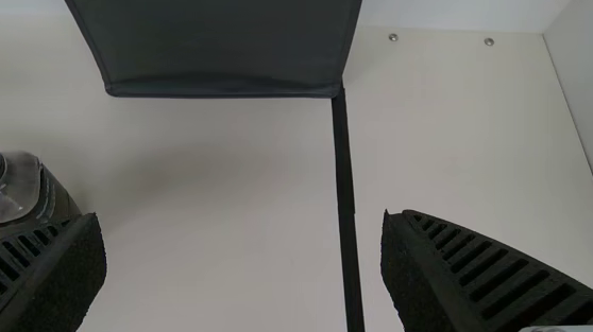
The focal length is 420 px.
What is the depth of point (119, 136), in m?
0.501
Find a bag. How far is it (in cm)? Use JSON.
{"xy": [181, 19], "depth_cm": 41.5}
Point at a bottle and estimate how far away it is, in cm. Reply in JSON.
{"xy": [9, 194], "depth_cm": 32.4}
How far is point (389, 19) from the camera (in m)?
0.588
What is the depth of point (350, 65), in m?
0.565
